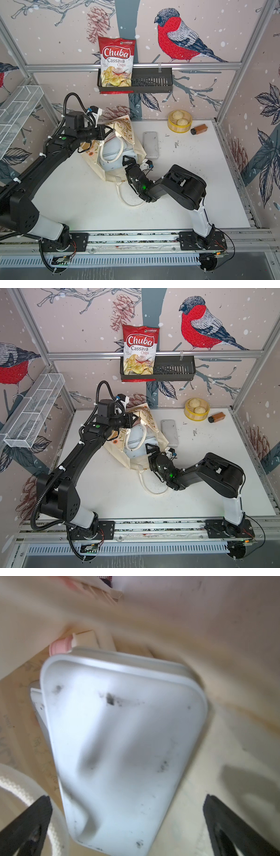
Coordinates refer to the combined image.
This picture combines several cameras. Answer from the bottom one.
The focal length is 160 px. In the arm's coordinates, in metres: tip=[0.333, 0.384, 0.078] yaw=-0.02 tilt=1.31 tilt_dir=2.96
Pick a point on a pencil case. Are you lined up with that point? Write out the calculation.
Pencil case: at (123, 745)
Where the gripper would land, going straight down: (216, 784)
Offset right in the picture ≈ -0.013 m
Offset up in the picture ≈ 0.030 m
Picture right, in the arm's axes = (cos(yaw), sin(yaw)) = (cos(-0.02), sin(-0.02)) = (1.000, -0.020)
Picture up, in the arm's axes = (-sin(yaw), cos(yaw)) = (0.020, 1.000)
Move = offset right * picture right + offset up * picture up = -0.013 * (1.000, -0.020) + 0.030 * (0.020, 1.000) = (-0.012, 0.030) m
New position = tip + move = (0.333, 0.384) + (-0.012, 0.030) = (0.321, 0.414) m
Length of the move = sqrt((-0.012)^2 + 0.030^2) = 0.032 m
Lined up (within 0.02 m)? 0.032 >= 0.02, so no
